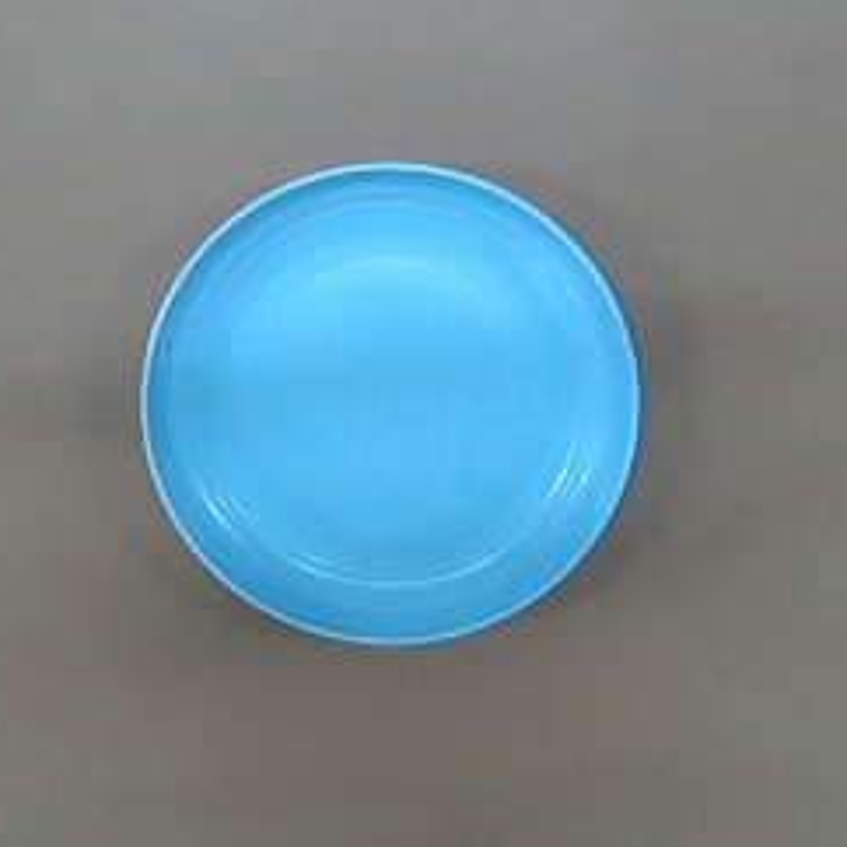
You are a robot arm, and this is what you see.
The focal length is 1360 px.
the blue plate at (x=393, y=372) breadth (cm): 19.6
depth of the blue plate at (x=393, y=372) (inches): 21.7
